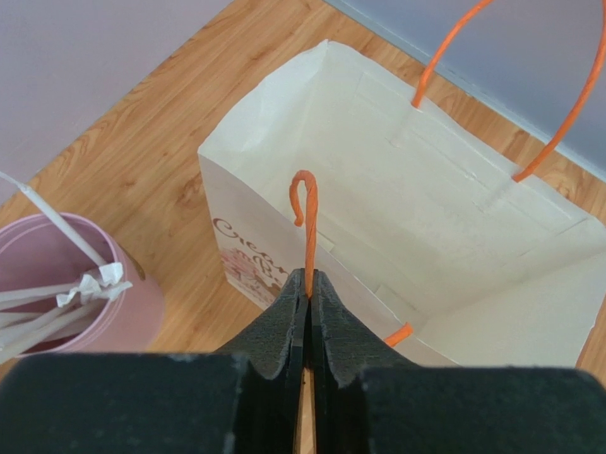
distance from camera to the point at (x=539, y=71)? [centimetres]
54.8
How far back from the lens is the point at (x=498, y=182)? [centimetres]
25.7
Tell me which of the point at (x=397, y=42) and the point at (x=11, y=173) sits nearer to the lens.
point at (x=11, y=173)
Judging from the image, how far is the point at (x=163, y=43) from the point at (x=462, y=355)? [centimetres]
49.9
